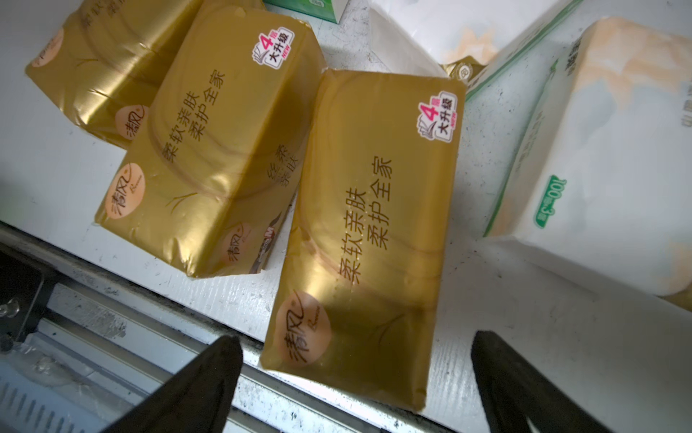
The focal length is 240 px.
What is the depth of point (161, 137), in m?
0.15
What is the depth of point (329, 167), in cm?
12.6
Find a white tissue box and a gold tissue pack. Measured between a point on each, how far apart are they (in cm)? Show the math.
White tissue box: pixel (594, 209), depth ≈ 12.6 cm
Gold tissue pack: pixel (351, 325), depth ≈ 11.1 cm
Gap across the image ≈ 13.6 cm
Depth gap = 12.6 − 11.1 = 1.5 cm
Straight-line distance = √(gap across the image² + depth gap²) = √(13.6² + 1.5²) = 13.7 cm
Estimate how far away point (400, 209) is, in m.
0.12
